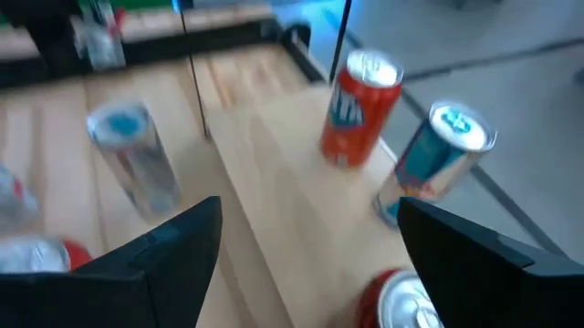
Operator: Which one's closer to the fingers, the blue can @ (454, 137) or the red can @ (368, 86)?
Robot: The blue can.
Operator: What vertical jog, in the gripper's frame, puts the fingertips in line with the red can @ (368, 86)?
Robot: Up by 2.5 cm.
